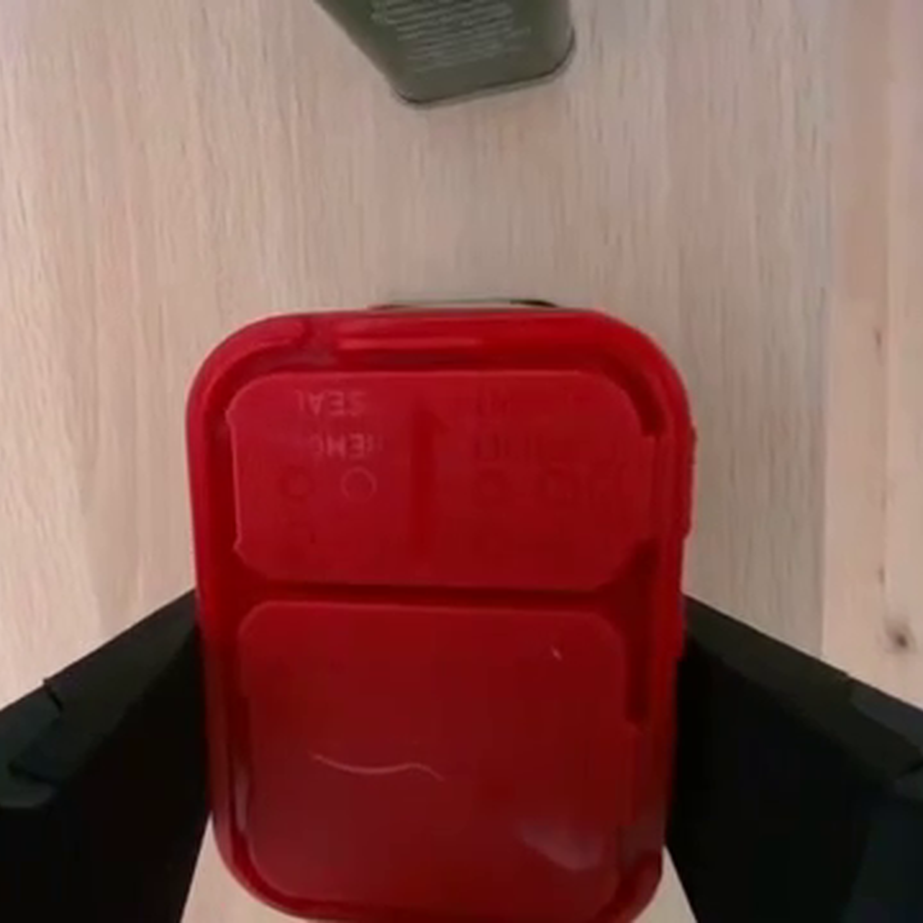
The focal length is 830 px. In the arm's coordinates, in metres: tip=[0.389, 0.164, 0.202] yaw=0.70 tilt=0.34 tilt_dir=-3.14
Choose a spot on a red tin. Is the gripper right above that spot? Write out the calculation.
Red tin: at (439, 616)
Spot straight below the gripper: (431, 614)
Gap right in the picture: about 0.006 m
Gap up in the picture: about 0.009 m
Picture right, in the arm's axes = (cos(yaw), sin(yaw)) = (cos(0.70), sin(0.70)) = (0.765, 0.644)
Picture up, in the arm's axes = (-sin(yaw), cos(yaw)) = (-0.644, 0.765)
Move = gap right * picture right + gap up * picture up = 0.006 * (0.765, 0.644) + 0.009 * (-0.644, 0.765) = (-0.001, 0.011) m
Goal = tip + move = (0.389, 0.164) + (-0.001, 0.011) = (0.388, 0.175) m
Length of the move = sqrt((-0.001)^2 + 0.011^2) = 0.011 m
Lined up (within 0.02 m)? 0.011 < 0.02, so yes
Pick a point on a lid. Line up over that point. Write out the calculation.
Lid: at (224, 693)
Spot straight below the gripper: (431, 614)
Gap right in the picture: about -0.016 m
Gap up in the picture: about -0.001 m
Picture right, in the arm's axes = (cos(yaw), sin(yaw)) = (cos(0.70), sin(0.70)) = (0.765, 0.644)
Picture up, in the arm's axes = (-sin(yaw), cos(yaw)) = (-0.644, 0.765)
Move = gap right * picture right + gap up * picture up = -0.016 * (0.765, 0.644) + (-0.001) * (-0.644, 0.765) = (-0.012, -0.011) m
Goal = tip + move = (0.389, 0.164) + (-0.012, -0.011) = (0.377, 0.153) m
Length of the move = sqrt((-0.012)^2 + (-0.011)^2) = 0.016 m
Lined up to begin with (within 0.02 m)? 0.016 < 0.02, so yes
